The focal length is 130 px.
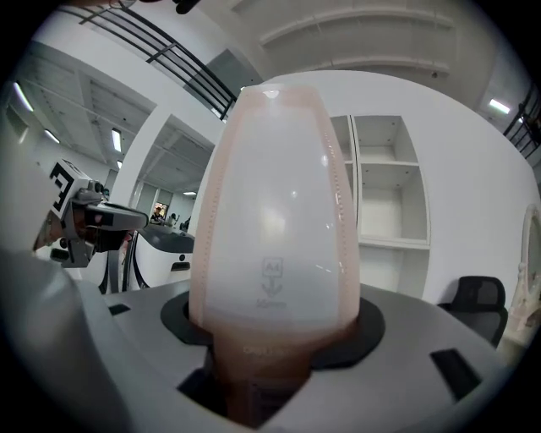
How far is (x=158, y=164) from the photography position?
8.088 feet

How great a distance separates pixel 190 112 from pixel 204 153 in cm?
80.9

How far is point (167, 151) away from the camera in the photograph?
1.927 m

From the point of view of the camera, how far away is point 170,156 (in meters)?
2.090

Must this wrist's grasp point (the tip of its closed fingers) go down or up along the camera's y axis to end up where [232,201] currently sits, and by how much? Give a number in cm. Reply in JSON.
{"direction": "up", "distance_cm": 6.1}

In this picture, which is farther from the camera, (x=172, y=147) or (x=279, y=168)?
(x=172, y=147)

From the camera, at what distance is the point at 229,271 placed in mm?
65

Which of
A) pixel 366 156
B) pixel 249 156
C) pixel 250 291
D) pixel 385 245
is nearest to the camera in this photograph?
pixel 250 291

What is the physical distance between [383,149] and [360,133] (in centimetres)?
18.9

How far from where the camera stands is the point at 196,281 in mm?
63

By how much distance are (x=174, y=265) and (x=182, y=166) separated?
2747 mm

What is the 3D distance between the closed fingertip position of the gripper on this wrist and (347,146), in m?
0.876

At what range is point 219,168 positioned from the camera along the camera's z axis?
82 millimetres

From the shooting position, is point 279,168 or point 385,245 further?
point 385,245

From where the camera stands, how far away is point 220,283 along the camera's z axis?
0.062 metres

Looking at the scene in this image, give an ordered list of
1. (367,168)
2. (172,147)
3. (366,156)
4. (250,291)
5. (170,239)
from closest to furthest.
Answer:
(250,291) → (367,168) → (366,156) → (170,239) → (172,147)

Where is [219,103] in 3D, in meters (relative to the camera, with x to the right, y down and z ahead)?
(-0.975, -2.071, 1.832)

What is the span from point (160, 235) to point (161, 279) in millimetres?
296

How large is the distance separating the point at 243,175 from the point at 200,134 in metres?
2.046

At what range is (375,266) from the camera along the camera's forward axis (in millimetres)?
488

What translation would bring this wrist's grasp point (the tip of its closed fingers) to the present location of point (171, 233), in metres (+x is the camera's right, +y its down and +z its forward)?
(-0.727, 0.085, 0.682)

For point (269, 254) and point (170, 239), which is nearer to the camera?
point (269, 254)

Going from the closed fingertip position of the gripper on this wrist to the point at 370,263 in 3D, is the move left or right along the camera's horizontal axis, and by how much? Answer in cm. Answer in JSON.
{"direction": "right", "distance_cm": 48.3}

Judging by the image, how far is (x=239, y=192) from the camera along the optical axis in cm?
7.8

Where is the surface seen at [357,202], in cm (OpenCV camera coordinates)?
(31.7, -4.6, 42.3)

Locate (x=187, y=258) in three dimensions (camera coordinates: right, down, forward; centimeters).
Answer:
(-64.8, 33.3, 85.0)

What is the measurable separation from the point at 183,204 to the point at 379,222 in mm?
6275
